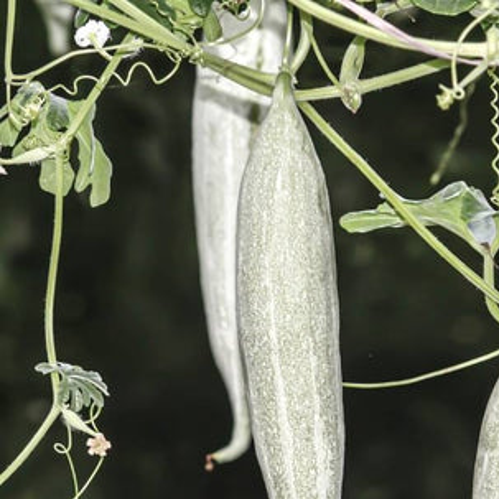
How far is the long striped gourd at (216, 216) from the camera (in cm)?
177.9
